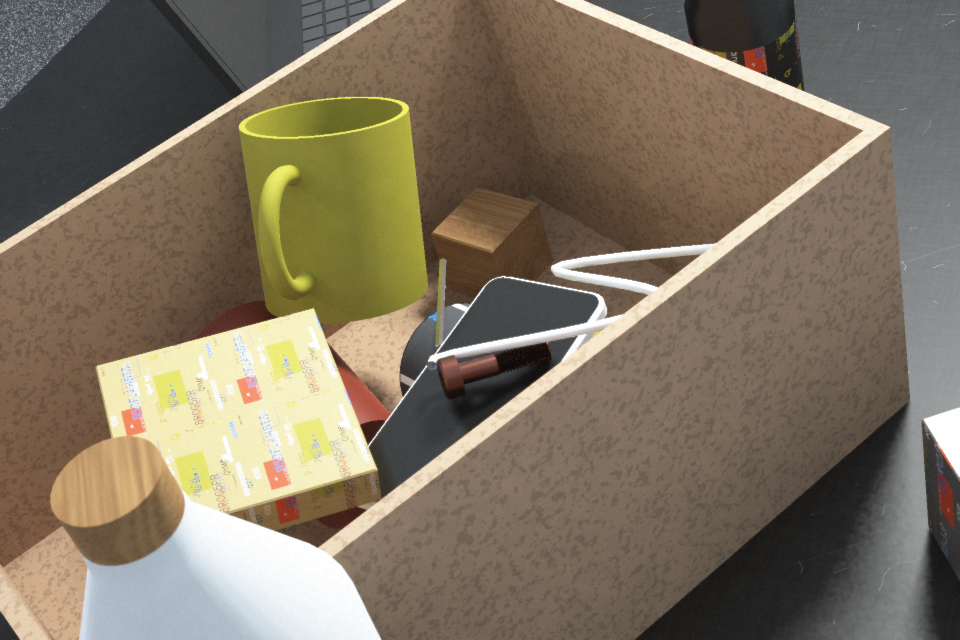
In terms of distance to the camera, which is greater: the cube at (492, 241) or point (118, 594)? The cube at (492, 241)
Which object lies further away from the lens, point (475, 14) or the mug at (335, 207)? Point (475, 14)
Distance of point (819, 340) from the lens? About 26.0 inches
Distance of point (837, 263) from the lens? About 25.4 inches
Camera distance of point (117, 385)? About 26.2 inches
